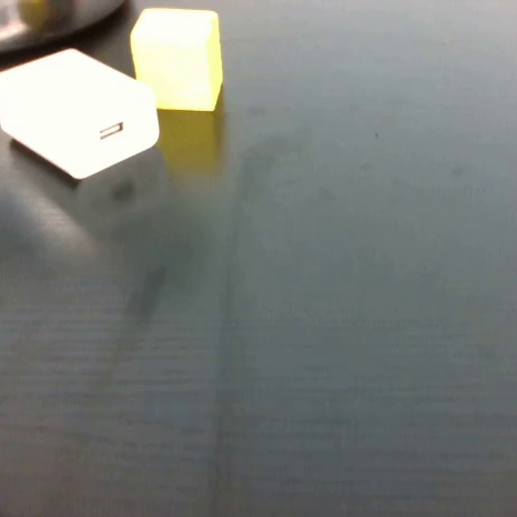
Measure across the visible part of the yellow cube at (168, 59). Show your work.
Physical size: about 5.1 cm
Opposite edges: (133, 59), (221, 59)
Apparent size = 221 - 133 = 88 px
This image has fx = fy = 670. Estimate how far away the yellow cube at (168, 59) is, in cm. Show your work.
Distance = focal length * physical size / apparent size = 670 * 5.1 / 88 = 38.8 cm
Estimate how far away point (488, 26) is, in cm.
50.3
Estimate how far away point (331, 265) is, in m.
0.31
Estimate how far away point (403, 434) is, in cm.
24.6
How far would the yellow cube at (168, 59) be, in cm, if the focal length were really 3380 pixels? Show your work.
Distance = focal length * physical size / apparent size = 3380 * 5.1 / 88 = 195.9 cm
